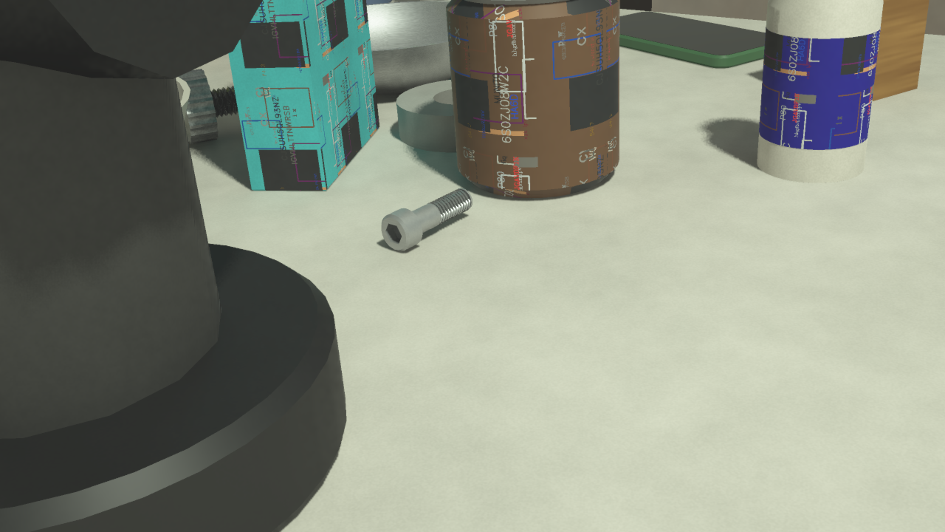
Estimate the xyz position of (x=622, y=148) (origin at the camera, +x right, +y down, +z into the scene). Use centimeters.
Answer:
(7.4, -5.7, 47.6)

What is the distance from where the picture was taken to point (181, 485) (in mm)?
208

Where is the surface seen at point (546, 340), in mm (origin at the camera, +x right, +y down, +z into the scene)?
(24, 24, 312)

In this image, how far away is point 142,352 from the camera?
0.746 ft

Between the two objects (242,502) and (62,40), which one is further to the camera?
(242,502)

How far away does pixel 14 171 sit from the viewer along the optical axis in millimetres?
197

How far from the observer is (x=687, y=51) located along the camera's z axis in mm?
615

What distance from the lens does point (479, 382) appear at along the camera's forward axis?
29.3cm

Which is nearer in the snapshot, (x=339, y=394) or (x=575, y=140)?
(x=339, y=394)

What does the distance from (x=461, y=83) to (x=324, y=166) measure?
0.08 m

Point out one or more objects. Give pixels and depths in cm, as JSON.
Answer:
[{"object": "phone", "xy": [691, 40], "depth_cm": 63.6}]

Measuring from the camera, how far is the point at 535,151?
1.342 feet

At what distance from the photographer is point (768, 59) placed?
416 mm

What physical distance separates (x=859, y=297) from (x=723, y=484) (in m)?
0.12

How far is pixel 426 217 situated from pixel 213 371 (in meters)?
0.16

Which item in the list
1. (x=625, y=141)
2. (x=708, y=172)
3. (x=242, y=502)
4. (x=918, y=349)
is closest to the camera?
(x=242, y=502)

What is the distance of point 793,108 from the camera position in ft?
1.35
